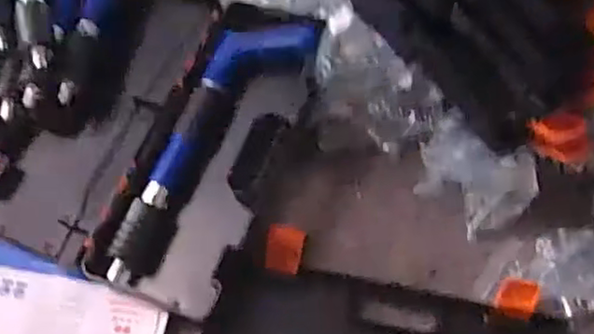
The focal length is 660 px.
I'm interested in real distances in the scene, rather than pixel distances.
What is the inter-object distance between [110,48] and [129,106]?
69mm

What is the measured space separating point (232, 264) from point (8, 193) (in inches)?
9.78

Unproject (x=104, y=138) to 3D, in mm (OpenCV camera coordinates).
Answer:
(-201, -29, 686)

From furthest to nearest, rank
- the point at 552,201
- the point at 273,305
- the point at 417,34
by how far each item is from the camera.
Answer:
the point at 552,201
the point at 417,34
the point at 273,305

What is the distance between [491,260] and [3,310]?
0.494 m

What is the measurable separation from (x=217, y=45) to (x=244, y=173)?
0.165m

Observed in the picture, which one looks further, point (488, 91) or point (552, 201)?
point (552, 201)

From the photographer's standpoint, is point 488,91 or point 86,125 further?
point 86,125

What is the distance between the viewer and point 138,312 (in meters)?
0.620

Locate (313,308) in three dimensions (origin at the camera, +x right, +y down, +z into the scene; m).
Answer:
(0.015, 0.133, 0.609)

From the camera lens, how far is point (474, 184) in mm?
691

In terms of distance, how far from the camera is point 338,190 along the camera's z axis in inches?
28.12

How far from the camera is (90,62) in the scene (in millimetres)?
702

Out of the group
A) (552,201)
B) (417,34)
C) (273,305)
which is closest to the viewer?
(273,305)

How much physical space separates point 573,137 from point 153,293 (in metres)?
0.411

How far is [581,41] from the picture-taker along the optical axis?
54.1 cm

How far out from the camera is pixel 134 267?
2.059 ft

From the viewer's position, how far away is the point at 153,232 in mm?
639

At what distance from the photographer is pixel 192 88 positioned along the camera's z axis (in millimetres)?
696

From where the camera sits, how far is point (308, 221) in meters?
0.704

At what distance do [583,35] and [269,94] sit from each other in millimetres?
307

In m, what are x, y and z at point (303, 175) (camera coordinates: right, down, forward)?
(0.006, 0.010, 0.709)

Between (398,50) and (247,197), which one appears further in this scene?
(398,50)
